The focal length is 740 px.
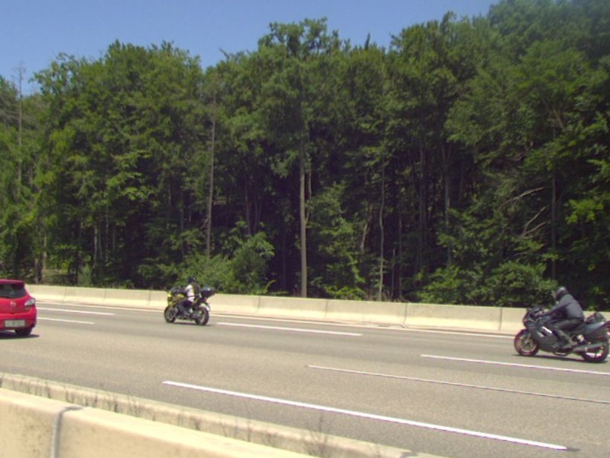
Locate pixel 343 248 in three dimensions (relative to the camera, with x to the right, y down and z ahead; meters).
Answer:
(3.24, 1.65, 64.03)

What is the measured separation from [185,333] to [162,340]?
2.56 metres

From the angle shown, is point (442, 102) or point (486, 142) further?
point (442, 102)

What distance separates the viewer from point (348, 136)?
7740 centimetres

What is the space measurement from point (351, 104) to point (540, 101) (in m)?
19.6

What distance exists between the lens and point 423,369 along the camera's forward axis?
1432 cm

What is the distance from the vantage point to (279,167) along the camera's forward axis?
7165 cm

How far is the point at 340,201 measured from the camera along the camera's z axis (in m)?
66.1

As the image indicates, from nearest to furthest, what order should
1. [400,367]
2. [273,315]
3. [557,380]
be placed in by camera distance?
[557,380] → [400,367] → [273,315]

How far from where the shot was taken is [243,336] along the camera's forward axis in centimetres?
2177

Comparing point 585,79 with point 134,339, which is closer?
point 134,339

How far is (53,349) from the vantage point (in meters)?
16.2

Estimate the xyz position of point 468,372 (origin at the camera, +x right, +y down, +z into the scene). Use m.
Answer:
(3.03, 2.60, 13.99)

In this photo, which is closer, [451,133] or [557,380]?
[557,380]

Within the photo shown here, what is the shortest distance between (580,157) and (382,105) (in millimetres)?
19856

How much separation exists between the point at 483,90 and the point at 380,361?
1484 inches

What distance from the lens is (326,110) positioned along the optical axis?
67437 millimetres

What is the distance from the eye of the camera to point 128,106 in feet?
242

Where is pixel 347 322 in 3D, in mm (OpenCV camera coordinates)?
(1558, 3460, 28196)

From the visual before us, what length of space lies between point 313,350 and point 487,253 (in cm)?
4353

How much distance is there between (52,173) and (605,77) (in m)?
55.1

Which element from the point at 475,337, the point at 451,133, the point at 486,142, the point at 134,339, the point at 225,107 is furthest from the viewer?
the point at 225,107

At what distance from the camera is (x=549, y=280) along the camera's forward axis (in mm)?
52950
